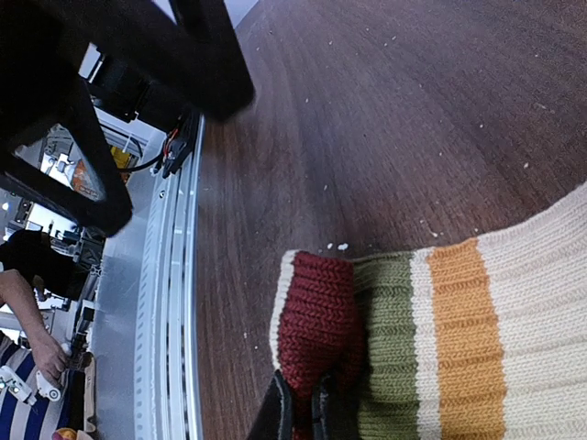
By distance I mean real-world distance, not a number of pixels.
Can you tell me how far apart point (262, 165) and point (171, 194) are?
0.172 m

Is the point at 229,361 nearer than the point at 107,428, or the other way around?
the point at 229,361

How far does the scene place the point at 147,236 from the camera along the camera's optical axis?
13.28 inches

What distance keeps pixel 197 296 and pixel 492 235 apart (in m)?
0.177

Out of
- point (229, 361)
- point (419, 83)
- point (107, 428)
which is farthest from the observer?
point (107, 428)

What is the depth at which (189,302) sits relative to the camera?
19.9cm

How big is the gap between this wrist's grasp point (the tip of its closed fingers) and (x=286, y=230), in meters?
0.072

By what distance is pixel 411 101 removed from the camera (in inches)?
4.35

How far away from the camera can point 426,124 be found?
10.2cm

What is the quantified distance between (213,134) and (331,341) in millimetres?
246

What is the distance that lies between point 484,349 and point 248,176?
0.530ft

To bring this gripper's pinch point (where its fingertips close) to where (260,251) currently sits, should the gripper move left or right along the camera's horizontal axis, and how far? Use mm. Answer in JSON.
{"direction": "left", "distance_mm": 20}

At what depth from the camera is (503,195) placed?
0.243ft

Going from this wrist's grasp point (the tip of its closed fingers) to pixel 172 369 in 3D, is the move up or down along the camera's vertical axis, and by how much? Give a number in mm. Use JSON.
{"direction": "down", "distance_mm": 52}

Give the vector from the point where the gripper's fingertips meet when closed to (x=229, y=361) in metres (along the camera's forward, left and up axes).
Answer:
(0.053, 0.036, -0.019)

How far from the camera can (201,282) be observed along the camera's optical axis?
0.641ft

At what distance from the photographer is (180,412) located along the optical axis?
0.539 feet

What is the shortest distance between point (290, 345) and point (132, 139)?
68.4 centimetres

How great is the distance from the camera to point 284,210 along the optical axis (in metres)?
0.150

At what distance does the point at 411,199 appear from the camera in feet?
0.323

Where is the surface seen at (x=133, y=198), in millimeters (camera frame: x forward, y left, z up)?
(520, 304, 36)

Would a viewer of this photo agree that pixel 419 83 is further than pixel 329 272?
Yes

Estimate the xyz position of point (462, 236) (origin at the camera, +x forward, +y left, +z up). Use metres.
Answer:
(0.081, -0.047, -0.005)

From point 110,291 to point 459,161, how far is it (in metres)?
0.542

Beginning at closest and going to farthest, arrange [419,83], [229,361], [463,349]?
[463,349], [419,83], [229,361]

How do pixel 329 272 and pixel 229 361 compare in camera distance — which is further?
pixel 229 361

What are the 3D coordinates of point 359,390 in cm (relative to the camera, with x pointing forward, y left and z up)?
(8.5, -1.9, -5.4)
